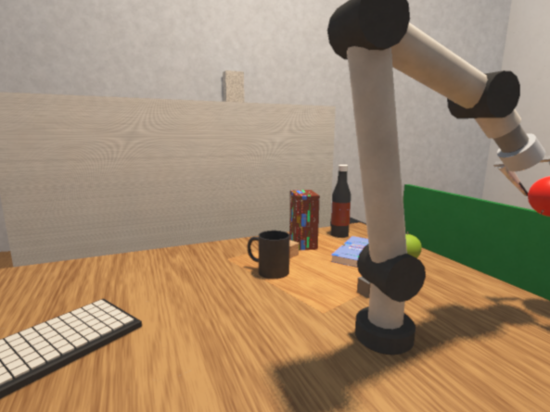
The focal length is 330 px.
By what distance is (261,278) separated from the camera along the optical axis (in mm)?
774

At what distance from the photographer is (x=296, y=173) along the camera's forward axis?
133.9 centimetres

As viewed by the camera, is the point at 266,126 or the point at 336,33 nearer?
the point at 336,33

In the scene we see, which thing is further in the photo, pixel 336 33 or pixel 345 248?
pixel 345 248

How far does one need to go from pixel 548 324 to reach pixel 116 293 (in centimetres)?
83.7

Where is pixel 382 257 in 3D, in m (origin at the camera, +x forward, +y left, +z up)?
(0.495, -0.163, -0.078)

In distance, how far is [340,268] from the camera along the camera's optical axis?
831 millimetres

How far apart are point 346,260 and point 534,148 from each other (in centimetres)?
45.9

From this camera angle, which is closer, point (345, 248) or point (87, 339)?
point (87, 339)

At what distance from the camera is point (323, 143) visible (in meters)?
1.357

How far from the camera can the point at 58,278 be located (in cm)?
77.4

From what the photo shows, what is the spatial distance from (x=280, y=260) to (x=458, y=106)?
0.469m

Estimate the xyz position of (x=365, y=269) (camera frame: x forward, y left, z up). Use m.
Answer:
(0.526, -0.146, -0.102)

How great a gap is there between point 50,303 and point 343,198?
0.783 m

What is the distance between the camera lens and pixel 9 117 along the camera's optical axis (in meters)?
0.948

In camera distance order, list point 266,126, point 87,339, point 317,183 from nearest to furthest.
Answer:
point 87,339
point 266,126
point 317,183

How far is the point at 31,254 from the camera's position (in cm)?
104.0

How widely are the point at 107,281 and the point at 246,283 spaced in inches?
12.38

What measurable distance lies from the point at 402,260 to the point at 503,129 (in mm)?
295

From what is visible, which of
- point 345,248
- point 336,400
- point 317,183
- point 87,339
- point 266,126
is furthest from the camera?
point 317,183

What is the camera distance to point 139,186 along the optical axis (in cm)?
111.9

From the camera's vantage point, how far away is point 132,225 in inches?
44.76

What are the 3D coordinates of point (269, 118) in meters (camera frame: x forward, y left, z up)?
(1.245, 0.019, 0.328)
